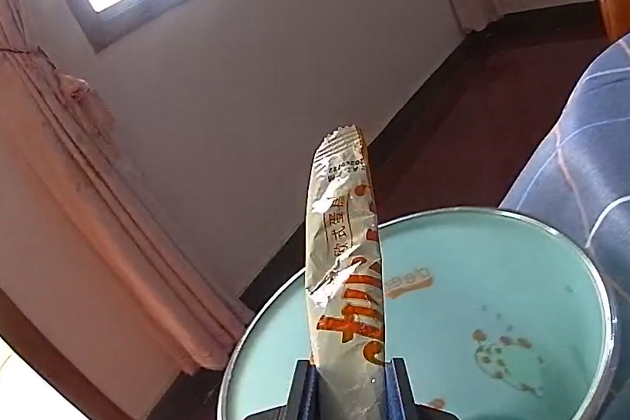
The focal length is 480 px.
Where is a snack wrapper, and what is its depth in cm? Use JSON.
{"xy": [345, 298], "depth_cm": 14.1}
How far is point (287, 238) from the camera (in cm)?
144.4
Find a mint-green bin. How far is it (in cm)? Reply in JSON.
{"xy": [499, 312], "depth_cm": 34.9}
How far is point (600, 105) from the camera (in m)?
0.315
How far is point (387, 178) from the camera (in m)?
1.743
